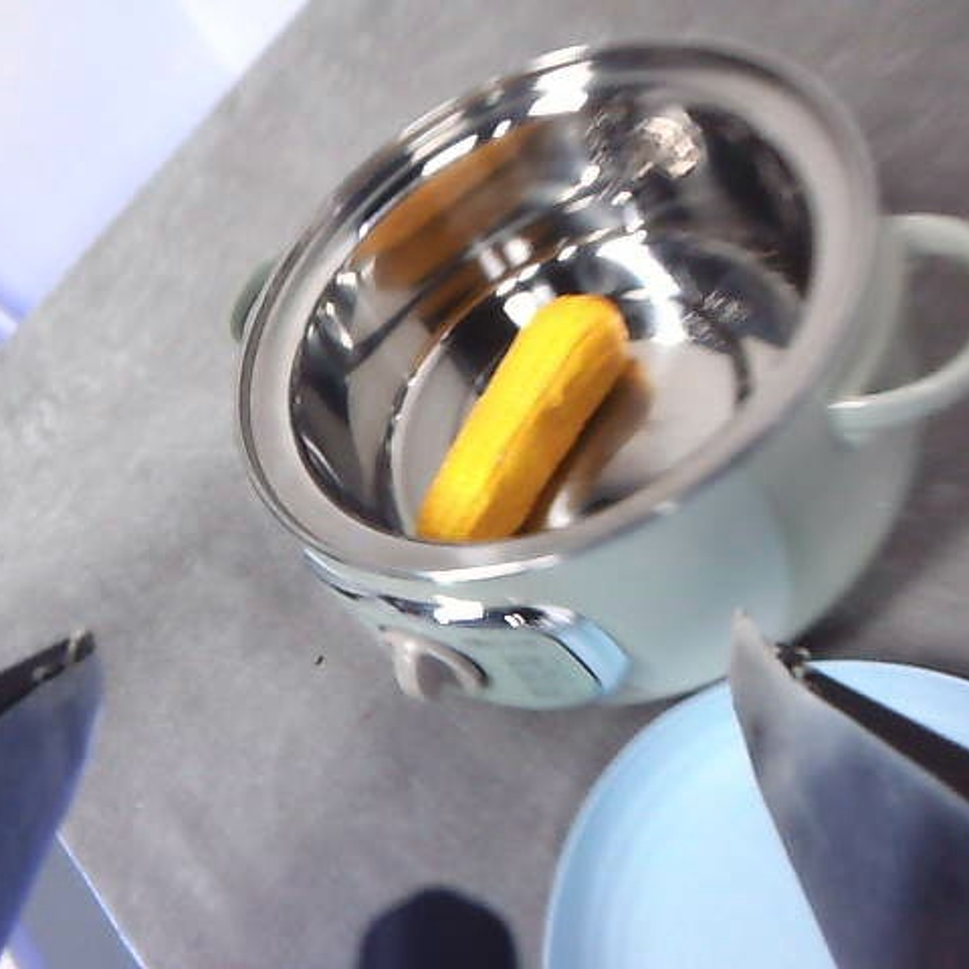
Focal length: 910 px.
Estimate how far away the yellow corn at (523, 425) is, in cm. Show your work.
Physical size ≈ 4.5 cm
Edges: (479, 396), (570, 455)
Size in the image = √((570 - 479)² + (455 - 396)²) = 108 px
Depth = focal length · physical size / size in the image = 910 · 4.5 / 108 = 37.9 cm
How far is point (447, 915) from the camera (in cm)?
35.8
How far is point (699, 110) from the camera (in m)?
0.35
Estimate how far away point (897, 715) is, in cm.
10.7
